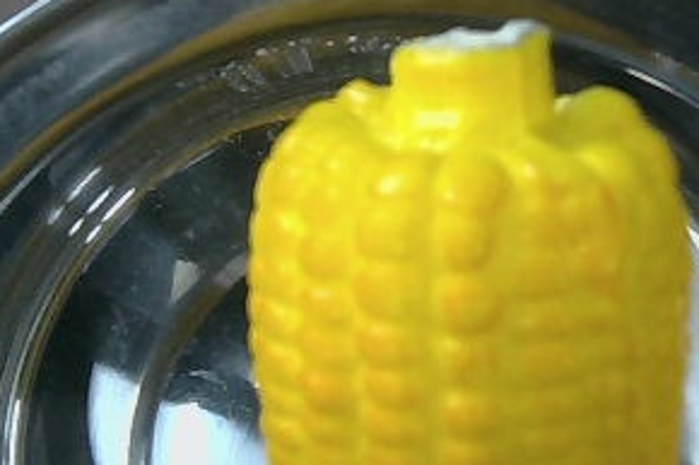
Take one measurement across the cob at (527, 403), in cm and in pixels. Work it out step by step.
Real size ≈ 5.5 cm
Opposite edges: (263, 403), (680, 403)
Size in pixels = 680 - 263 = 417 px
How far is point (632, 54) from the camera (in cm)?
20.5
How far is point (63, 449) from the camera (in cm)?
26.6
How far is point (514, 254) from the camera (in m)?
0.132
